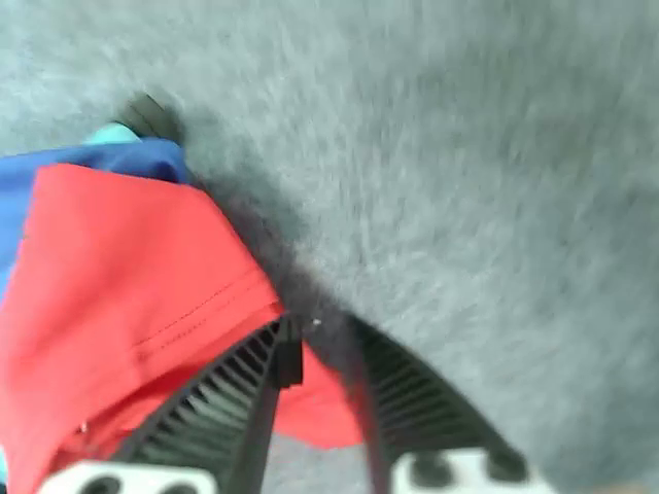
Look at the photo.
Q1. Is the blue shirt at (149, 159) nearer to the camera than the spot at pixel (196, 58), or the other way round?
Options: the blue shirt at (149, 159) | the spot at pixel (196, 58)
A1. the blue shirt at (149, 159)

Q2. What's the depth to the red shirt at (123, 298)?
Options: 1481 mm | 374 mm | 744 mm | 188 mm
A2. 188 mm

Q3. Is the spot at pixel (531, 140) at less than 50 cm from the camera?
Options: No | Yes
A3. Yes

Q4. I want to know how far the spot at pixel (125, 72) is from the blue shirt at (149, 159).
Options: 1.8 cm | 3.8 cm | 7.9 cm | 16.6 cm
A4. 7.9 cm

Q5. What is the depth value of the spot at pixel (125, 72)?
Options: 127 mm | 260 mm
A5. 260 mm

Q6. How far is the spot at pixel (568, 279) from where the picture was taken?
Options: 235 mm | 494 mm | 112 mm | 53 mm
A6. 235 mm

